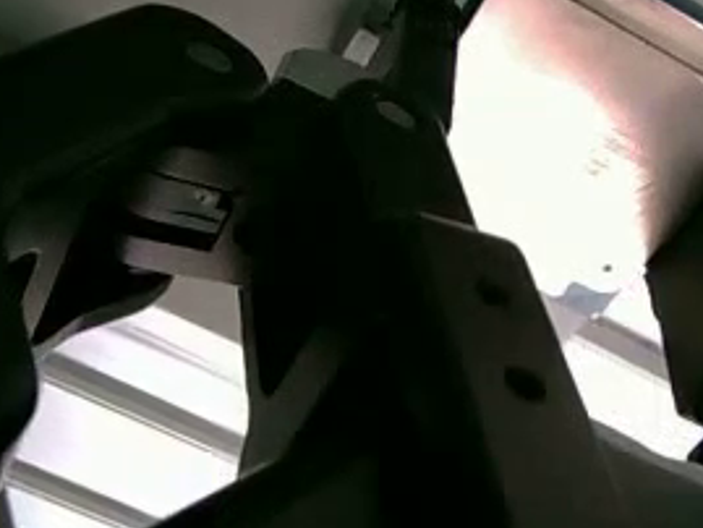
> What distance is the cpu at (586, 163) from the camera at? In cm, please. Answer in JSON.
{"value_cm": 14.2}
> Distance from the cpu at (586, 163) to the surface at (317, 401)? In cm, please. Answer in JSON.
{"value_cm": 6.6}
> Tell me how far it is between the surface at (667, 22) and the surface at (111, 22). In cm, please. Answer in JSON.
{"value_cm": 7.0}
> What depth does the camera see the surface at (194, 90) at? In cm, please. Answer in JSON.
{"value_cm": 10.4}
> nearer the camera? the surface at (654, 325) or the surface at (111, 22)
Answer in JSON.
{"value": "surface at (111, 22)"}
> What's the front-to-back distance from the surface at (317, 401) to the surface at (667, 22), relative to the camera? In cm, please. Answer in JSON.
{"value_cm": 3.8}
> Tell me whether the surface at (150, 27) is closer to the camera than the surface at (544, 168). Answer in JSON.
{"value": true}
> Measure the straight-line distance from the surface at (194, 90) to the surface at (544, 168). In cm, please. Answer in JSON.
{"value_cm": 5.8}
